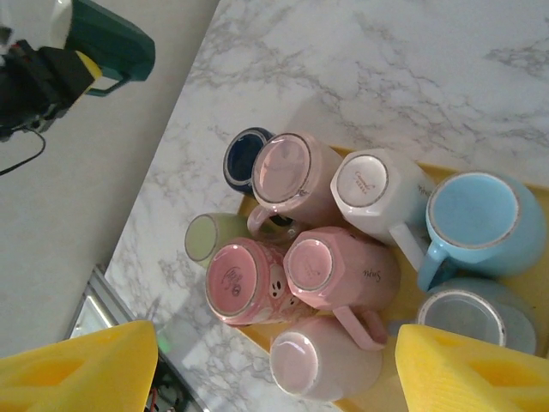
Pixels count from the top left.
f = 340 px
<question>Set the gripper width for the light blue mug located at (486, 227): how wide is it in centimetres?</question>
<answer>about 8 centimeters</answer>
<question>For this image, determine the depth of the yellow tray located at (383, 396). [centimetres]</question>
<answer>about 33 centimeters</answer>
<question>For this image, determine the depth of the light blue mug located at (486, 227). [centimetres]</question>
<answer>about 22 centimeters</answer>
